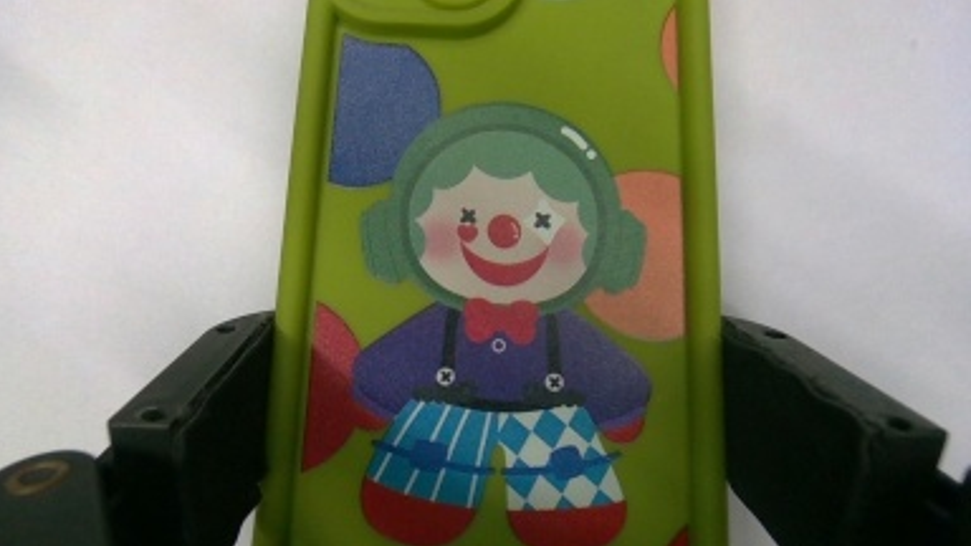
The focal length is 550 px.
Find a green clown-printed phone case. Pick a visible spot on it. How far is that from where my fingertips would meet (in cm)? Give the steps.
Where the fingertips would meet: at (477, 332), depth: about 11.2 cm
Green clown-printed phone case: at (506, 312), depth: about 8.2 cm
Ahead = object depth - fingertip depth = 8.2 - 11.2 = -3.0 cm
Right of the fingertips: about 0.2 cm
Down from the fingertips: about -0.5 cm
Total distance = sqrt(ahead^2 + right^2 + down^2) = sqrt((-3.0)^2 + 0.2^2 + (-0.5)^2) = 3.0 cm
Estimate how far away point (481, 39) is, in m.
0.09
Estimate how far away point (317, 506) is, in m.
0.08
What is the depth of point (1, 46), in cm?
13.4
